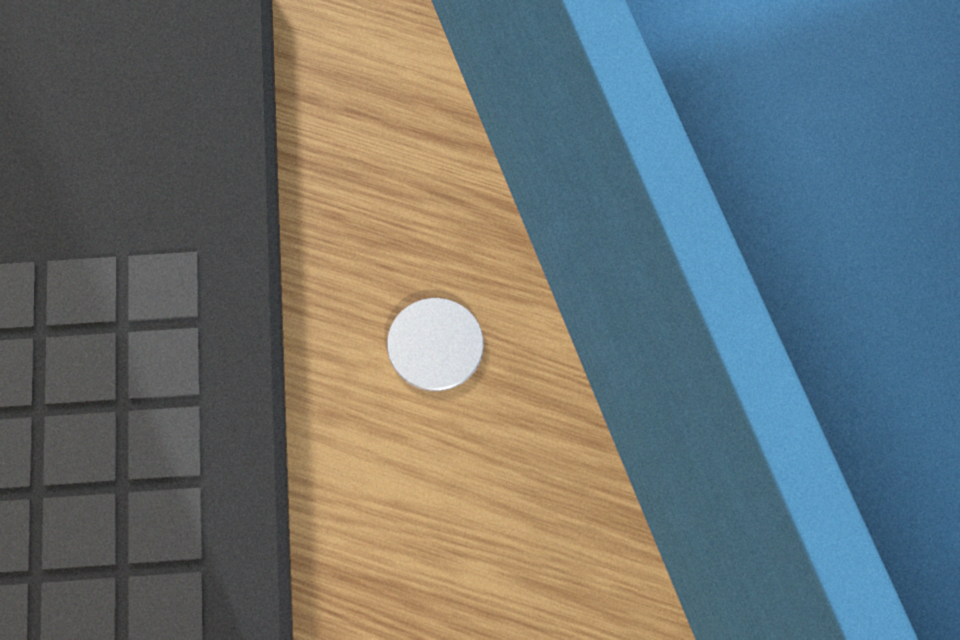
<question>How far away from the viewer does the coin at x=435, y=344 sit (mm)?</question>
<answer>387 millimetres</answer>
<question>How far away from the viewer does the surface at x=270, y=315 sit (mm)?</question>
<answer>379 millimetres</answer>
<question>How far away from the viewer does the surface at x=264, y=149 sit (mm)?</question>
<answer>393 millimetres</answer>
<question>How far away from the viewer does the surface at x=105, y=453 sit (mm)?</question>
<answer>366 millimetres</answer>
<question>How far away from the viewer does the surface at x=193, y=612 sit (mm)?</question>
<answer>355 millimetres</answer>
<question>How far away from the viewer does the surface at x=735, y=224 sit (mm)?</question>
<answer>397 millimetres</answer>
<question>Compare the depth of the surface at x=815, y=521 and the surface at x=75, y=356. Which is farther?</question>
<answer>The surface at x=75, y=356</answer>
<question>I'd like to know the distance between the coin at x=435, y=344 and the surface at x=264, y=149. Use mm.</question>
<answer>63 millimetres</answer>
